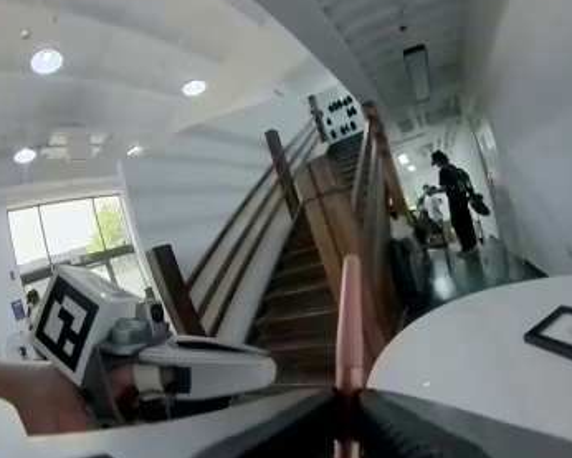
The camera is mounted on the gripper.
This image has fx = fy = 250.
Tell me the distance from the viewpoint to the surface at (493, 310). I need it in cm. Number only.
36

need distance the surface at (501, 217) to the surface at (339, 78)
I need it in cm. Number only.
276

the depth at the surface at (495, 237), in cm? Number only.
334

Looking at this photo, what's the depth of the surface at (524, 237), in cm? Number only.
185

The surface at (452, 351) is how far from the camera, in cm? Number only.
31

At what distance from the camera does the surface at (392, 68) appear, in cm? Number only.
249

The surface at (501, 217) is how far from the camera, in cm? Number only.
261

